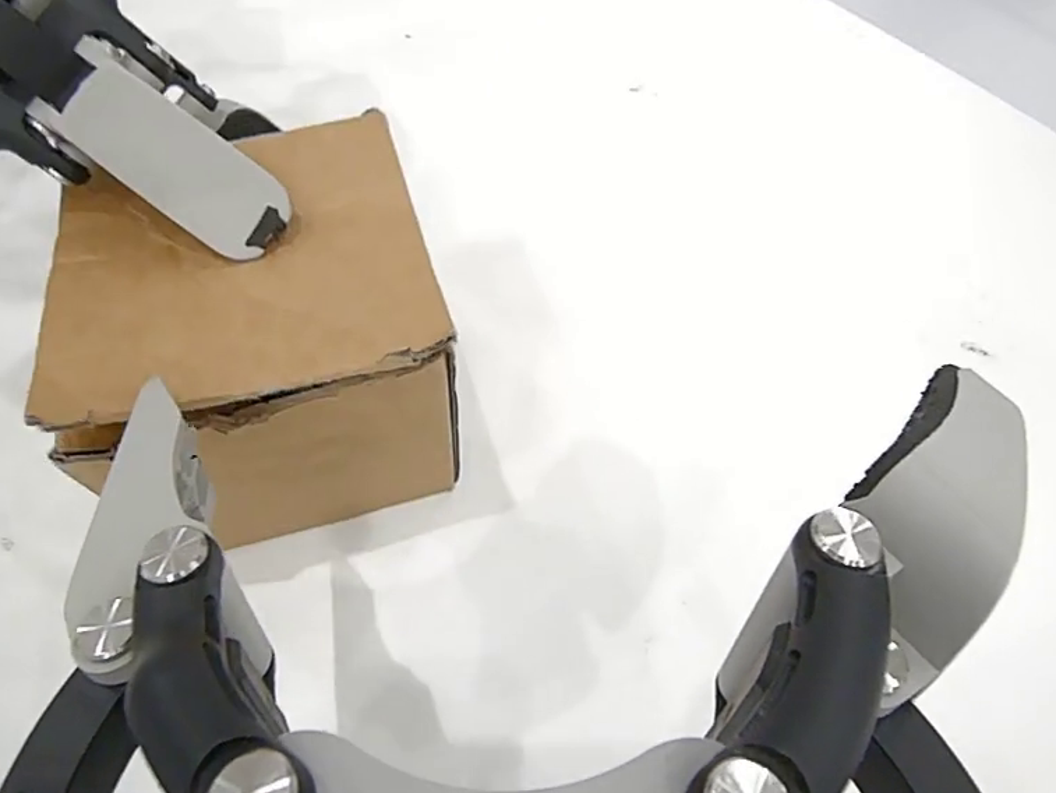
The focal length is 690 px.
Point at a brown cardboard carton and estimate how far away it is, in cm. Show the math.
Pixel: (310, 367)
Edge pixels: (30, 393), (441, 296)
Apparent size = √((441 - 30)² + (393 - 296)²) = 422 px
Real size ≈ 8.6 cm
Depth = focal length × real size / apparent size = 690 × 8.6 / 422 = 14.1 cm
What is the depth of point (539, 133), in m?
0.30
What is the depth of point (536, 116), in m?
0.30
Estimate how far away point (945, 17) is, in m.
1.45
